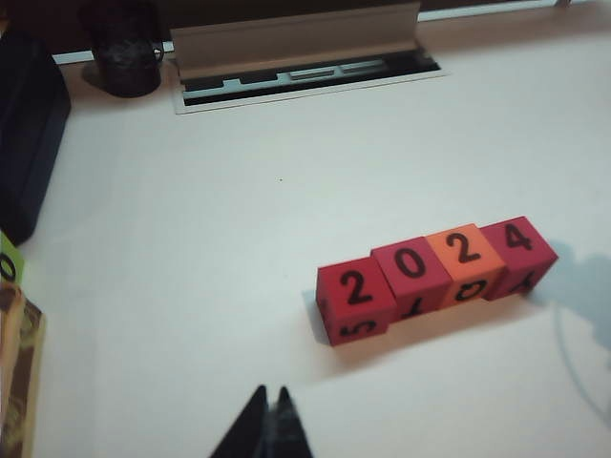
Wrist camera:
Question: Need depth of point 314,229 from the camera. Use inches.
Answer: 17.7

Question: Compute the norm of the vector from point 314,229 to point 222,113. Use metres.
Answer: 0.227

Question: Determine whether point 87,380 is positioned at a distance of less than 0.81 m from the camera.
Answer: yes

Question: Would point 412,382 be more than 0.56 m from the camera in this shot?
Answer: no

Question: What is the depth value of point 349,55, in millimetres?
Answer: 668

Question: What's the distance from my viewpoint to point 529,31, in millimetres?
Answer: 734

